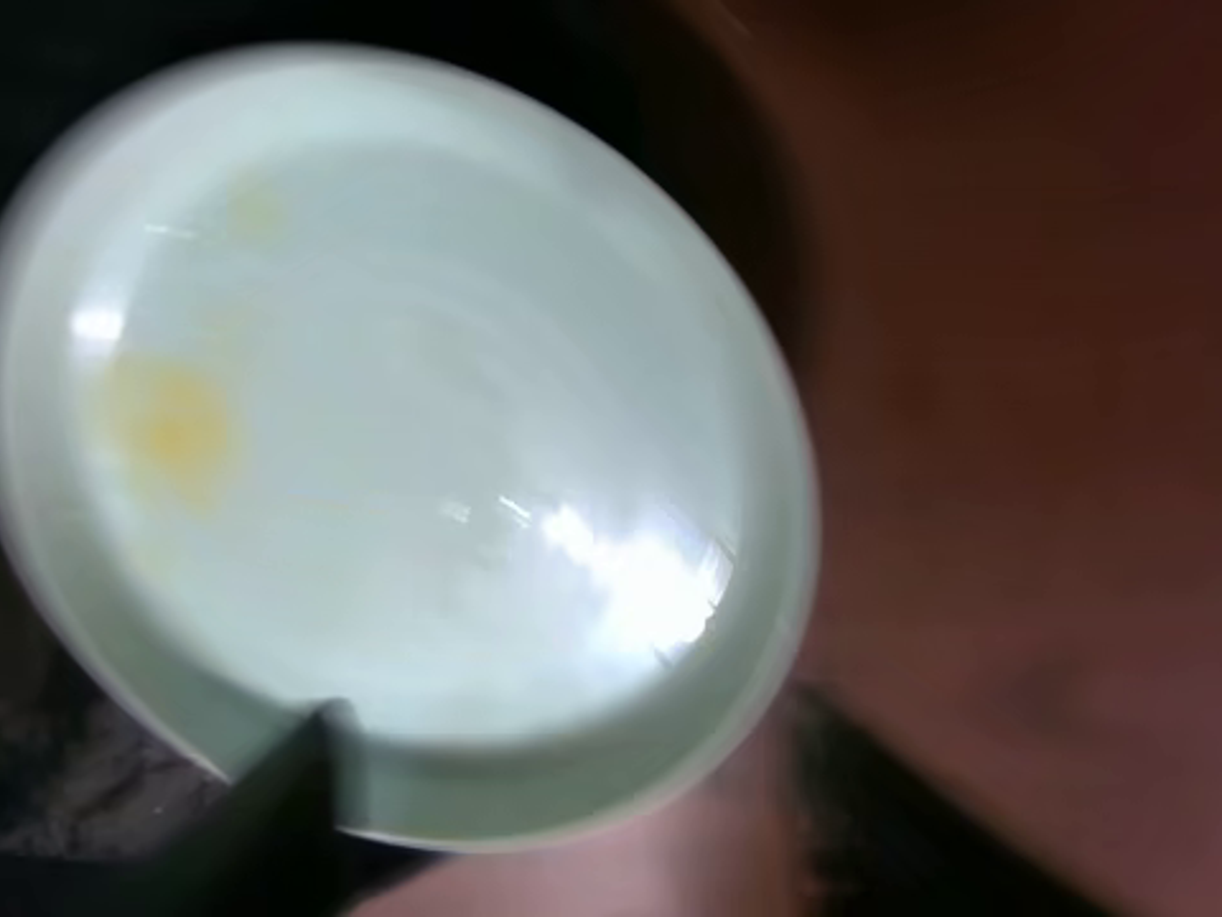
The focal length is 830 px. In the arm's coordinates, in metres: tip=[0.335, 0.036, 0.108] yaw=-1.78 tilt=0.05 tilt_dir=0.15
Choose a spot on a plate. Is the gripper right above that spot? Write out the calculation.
Plate: pixel (395, 462)
Where the gripper would land: (556, 415)
Error right in the image: about -0.037 m
Error up in the image: about -0.007 m
Image right, in the arm's axes = (cos(yaw), sin(yaw)) = (cos(-1.78), sin(-1.78)) = (-0.208, -0.978)
Image up, in the arm's axes = (-sin(yaw), cos(yaw)) = (0.978, -0.208)
Move = error right * image right + error up * image up = -0.037 * (-0.208, -0.978) + (-0.007) * (0.978, -0.208) = (0.001, 0.038) m
Target = tip + move = (0.335, 0.036) + (0.001, 0.038) = (0.336, 0.074) m
Length of the move = sqrt(0.001^2 + 0.038^2) = 0.038 m
Lined up (within 0.02 m)? 0.038 >= 0.02, so no
